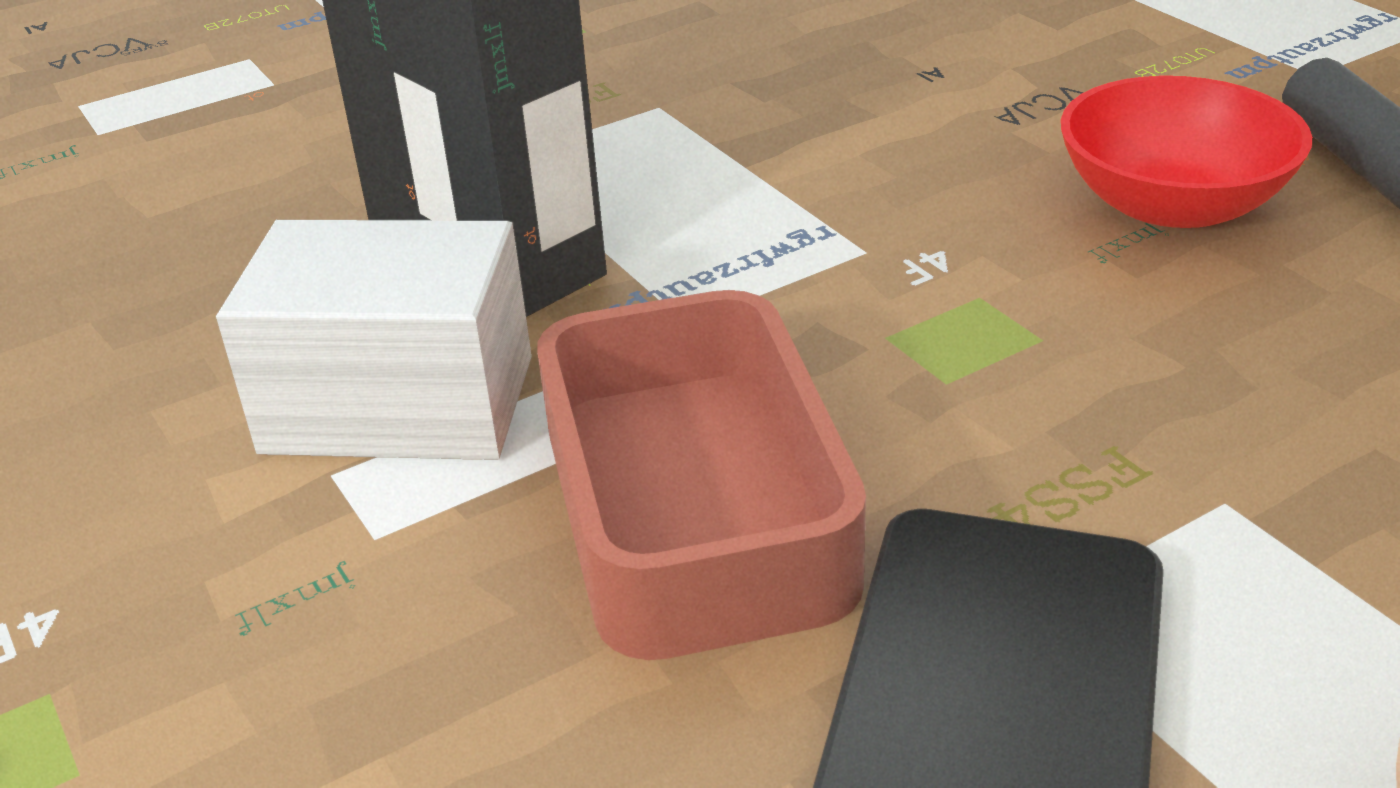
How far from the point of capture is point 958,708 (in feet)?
1.085

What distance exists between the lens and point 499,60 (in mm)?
426

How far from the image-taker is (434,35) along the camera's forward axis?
0.433 meters

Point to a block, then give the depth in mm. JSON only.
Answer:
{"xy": [379, 338], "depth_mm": 397}

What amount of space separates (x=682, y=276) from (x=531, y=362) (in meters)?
0.064

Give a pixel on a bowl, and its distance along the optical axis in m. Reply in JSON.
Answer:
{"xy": [1183, 147], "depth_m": 0.529}

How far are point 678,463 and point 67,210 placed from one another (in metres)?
0.277

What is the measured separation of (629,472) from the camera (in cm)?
40.9

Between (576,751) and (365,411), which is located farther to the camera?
(365,411)

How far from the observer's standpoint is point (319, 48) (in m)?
0.652

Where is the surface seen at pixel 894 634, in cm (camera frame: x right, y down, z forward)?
(4.5, 5.6, 34.9)

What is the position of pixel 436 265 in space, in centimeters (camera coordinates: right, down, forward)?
(-7.2, -3.5, 41.1)

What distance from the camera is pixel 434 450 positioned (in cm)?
41.9

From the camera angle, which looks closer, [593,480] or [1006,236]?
[593,480]

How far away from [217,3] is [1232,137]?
45.7 cm

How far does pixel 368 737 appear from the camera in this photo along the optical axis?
1.125 feet

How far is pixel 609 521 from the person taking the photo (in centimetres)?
39.3

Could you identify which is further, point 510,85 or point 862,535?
point 510,85

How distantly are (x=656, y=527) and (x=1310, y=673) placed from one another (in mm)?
161
